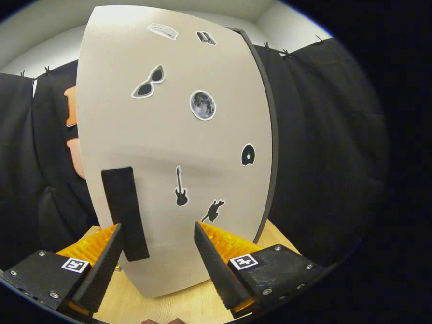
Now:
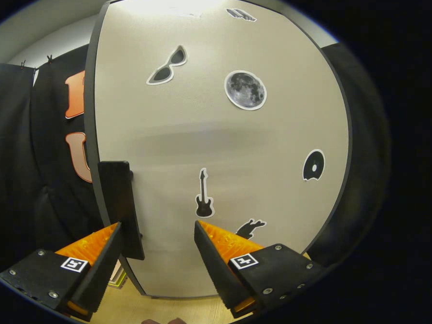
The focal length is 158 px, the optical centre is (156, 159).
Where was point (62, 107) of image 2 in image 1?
[62, 116]
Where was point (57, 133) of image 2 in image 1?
[58, 139]
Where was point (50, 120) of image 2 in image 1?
[51, 128]
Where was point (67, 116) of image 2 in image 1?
[67, 124]
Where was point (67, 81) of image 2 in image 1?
[66, 93]
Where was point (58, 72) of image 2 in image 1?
[57, 83]
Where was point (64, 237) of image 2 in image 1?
[66, 233]
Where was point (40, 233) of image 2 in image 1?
[44, 231]
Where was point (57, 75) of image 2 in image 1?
[55, 86]
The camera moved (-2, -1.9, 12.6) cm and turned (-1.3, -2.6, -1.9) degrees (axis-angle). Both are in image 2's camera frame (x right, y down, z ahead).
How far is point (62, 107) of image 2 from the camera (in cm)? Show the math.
Same point in image 1: (62, 116)
Lens distortion: too large to triangulate
Estimated depth ≈ 68.9 cm
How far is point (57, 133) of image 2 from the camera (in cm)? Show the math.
Same point in image 1: (58, 139)
Lens distortion: too large to triangulate
Estimated depth ≈ 71.7 cm
